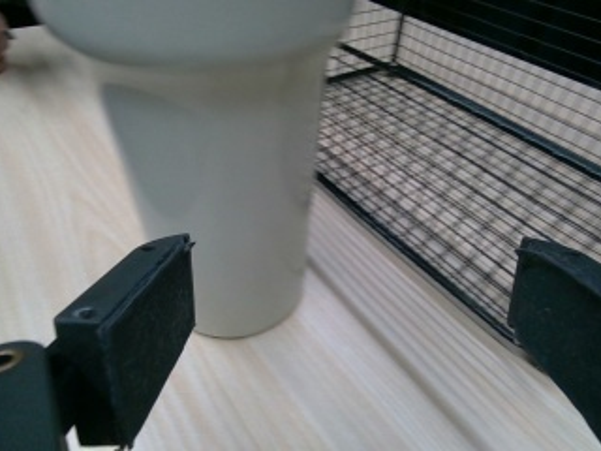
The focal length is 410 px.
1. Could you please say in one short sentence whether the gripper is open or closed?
The gripper is open.
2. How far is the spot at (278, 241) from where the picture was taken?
About 17.3cm
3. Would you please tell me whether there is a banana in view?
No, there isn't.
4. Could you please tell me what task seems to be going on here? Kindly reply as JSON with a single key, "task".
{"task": "apparently reaching for a pale grey cup-like object standing beside a black wire basket or rack"}
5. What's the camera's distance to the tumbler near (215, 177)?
About 13.9cm
